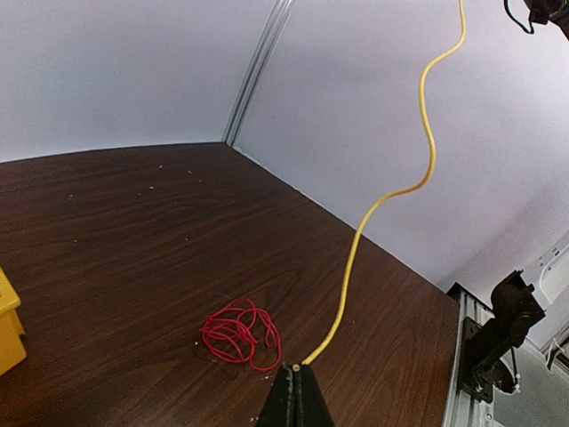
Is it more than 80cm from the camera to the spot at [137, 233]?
No.
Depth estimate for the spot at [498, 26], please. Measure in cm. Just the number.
42.6
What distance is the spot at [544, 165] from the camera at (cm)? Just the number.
45.4
